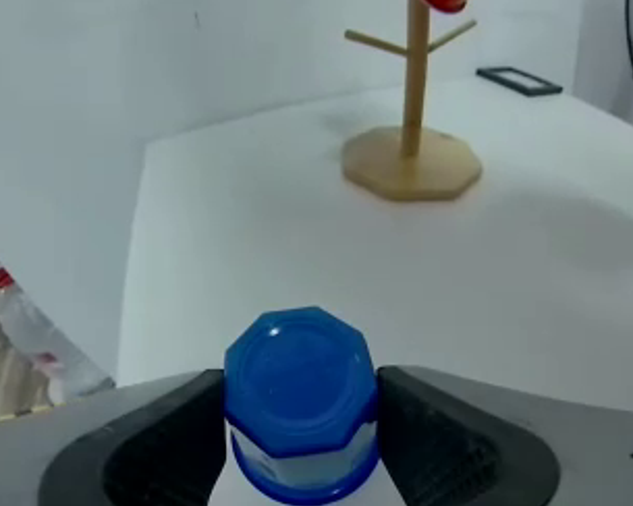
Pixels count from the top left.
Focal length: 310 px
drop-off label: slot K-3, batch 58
Input: The spot at (301, 405) and point (395, 77): which of them is farther from the lens?
Output: Point (395, 77)
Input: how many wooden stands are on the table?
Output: one
Input: How far is point (256, 36) from where the picture was taken? A rough figure will do.
Output: ~42 cm
Input: Tell me the distance from the viewpoint to point (54, 297). A rough figure will do.
Output: ~60 cm
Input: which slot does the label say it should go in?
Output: K-3
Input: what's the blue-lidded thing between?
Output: the two black gripper fingers
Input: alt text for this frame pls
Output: Gripper holding a blue-lidded container by a white table
Input: what depth is the wooden mug tree at (411, 3) at
A rough figure will do.
Output: ~23 cm
